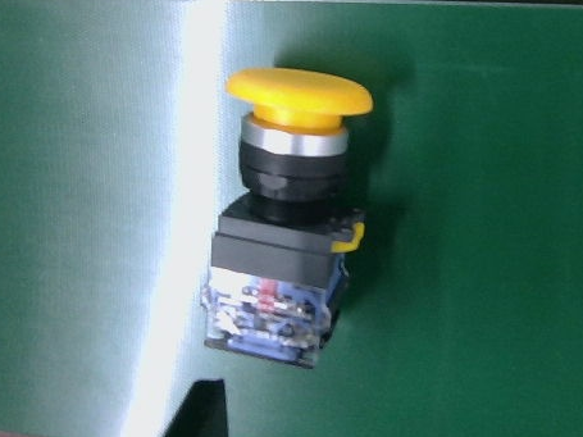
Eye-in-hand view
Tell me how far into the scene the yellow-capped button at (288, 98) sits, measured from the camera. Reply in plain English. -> I'd estimate 5.7in.
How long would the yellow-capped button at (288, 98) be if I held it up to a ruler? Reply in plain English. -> Best guess, 1.4in.
